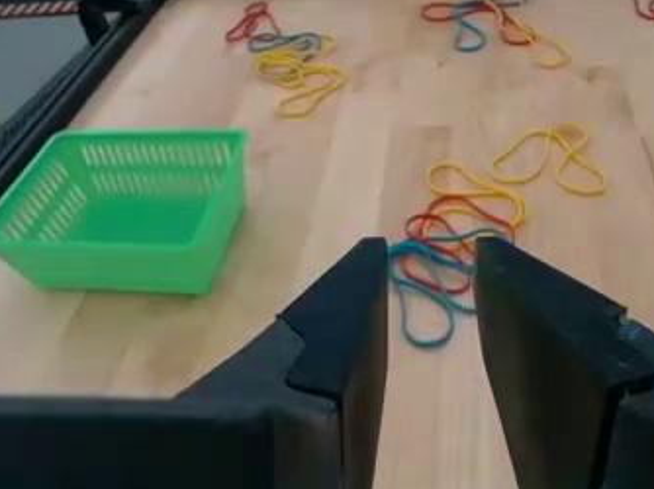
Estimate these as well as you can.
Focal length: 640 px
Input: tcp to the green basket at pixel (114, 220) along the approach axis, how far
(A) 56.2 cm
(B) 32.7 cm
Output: B
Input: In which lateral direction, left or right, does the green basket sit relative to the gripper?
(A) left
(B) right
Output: A
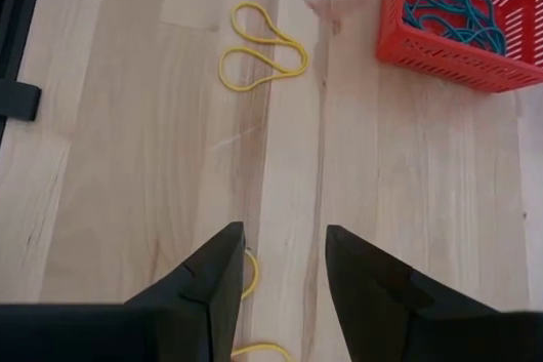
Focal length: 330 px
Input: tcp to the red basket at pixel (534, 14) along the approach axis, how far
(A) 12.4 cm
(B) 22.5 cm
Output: B
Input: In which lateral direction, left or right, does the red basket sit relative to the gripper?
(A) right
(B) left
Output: A
